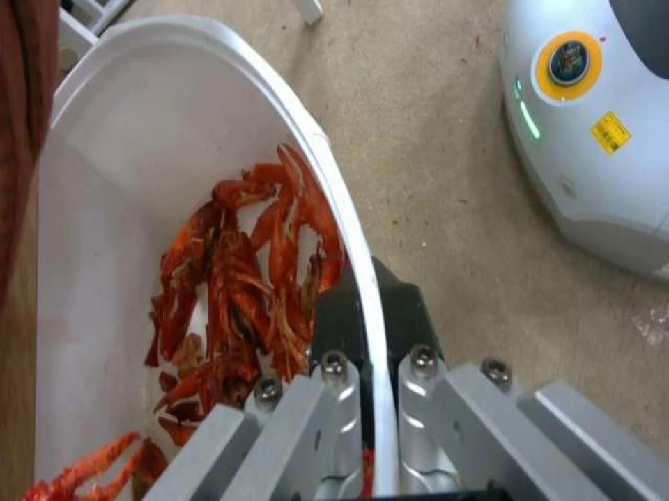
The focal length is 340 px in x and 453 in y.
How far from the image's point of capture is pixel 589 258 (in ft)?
2.163

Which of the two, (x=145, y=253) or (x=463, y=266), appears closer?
(x=145, y=253)

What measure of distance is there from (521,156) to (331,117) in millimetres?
488

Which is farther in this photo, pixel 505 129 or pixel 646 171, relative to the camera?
pixel 505 129

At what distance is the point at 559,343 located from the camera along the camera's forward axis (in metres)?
0.665

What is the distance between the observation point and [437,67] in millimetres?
839

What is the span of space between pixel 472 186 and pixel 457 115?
5.39 inches

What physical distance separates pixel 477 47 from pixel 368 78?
0.891 feet

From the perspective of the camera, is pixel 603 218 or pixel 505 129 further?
pixel 505 129

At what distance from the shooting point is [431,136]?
2.698 ft

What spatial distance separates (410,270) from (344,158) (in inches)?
11.08

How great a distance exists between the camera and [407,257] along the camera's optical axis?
808 millimetres

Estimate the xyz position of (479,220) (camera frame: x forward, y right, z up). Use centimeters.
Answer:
(75.2, 32.1, 5.5)

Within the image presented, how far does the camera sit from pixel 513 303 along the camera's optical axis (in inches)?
27.77

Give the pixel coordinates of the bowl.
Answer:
(105, 209)

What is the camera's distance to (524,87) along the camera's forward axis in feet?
1.794

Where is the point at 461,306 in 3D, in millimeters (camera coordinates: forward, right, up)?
(747, 281, -87)

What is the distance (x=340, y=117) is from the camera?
3.058ft
